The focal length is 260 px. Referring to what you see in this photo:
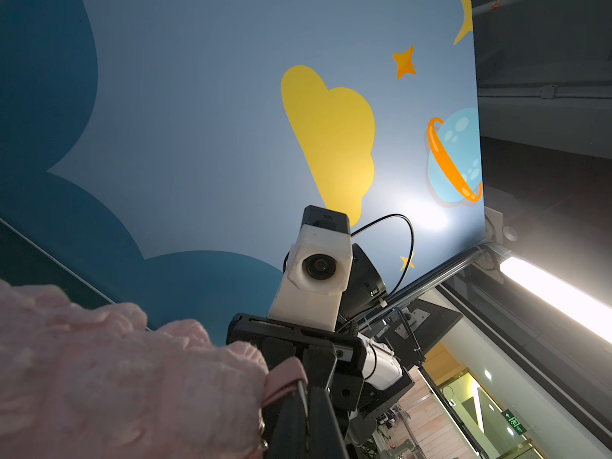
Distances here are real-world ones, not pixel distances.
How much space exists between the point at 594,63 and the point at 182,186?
7.900ft

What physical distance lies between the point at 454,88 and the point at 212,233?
2.029 feet

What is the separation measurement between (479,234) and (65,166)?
1.00 m

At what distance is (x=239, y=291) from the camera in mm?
651

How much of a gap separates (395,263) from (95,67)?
29.01 inches

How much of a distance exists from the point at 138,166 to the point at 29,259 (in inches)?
8.55

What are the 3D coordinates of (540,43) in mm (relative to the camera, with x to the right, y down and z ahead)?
(1588, -1175, 1801)

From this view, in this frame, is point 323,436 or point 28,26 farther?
point 28,26

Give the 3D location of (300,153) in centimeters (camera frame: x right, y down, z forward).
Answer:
(-1.0, -14.6, 55.5)

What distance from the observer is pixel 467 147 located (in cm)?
65.5

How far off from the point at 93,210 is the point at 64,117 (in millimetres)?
149

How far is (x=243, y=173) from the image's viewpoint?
0.54 meters

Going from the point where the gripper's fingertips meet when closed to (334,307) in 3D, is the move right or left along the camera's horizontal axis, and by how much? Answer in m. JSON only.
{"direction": "right", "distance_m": 0.019}

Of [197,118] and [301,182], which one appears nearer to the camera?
[197,118]

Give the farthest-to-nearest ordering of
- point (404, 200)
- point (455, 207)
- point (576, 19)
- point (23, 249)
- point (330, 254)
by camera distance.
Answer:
point (576, 19) → point (455, 207) → point (404, 200) → point (23, 249) → point (330, 254)

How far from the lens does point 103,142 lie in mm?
455

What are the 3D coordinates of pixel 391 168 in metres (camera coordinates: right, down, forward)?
(0.205, -0.134, 0.622)

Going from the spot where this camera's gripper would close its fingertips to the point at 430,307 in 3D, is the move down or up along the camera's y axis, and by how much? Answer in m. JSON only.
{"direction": "down", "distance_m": 0.168}

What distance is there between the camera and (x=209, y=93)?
470 mm

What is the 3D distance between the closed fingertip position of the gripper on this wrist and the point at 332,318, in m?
0.11

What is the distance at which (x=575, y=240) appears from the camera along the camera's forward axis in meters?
1.77

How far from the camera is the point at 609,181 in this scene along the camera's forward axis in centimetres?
161.4

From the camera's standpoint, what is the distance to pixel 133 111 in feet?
1.48

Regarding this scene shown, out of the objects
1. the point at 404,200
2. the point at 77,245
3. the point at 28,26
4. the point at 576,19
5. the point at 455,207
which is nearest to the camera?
the point at 28,26

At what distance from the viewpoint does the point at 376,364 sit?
1.316 feet

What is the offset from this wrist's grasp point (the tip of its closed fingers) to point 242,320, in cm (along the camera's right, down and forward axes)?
(-5.1, 0.9, 10.4)

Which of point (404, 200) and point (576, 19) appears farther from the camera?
point (576, 19)
